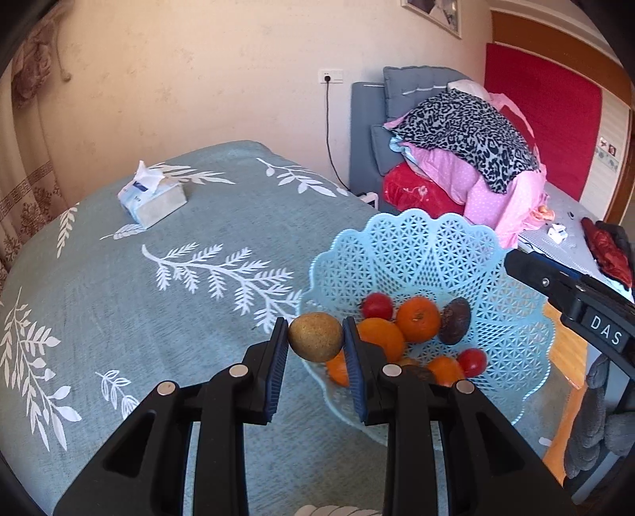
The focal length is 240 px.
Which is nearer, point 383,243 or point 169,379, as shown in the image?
point 169,379

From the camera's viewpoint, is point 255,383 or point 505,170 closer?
point 255,383

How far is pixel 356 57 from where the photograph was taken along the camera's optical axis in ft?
3.695

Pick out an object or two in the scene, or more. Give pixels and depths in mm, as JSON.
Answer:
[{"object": "small brown fruit", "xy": [316, 336], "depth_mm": 111}, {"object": "light-blue lattice basket", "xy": [433, 254], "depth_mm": 236}, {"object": "tissue box", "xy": [153, 195], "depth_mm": 313}, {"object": "teal leaf-print tabletop", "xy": [159, 302], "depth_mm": 231}]

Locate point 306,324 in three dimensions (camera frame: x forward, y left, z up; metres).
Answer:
(0.114, 0.004, -0.029)

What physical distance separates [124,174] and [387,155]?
57.25 inches

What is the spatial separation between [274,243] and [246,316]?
10.7 cm

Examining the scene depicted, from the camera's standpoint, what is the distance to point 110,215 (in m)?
0.355

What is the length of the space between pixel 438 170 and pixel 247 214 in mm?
1176

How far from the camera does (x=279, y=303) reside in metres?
0.237

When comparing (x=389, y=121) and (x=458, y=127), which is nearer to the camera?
(x=458, y=127)

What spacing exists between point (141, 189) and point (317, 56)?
50.58 inches

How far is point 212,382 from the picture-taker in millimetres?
70

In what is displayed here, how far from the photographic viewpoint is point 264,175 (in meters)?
0.435

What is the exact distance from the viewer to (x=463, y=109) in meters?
1.035

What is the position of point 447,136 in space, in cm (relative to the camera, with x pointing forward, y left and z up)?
(103.4, -70.2, 66.6)

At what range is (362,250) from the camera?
9.28 inches

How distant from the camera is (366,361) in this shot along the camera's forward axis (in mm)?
86
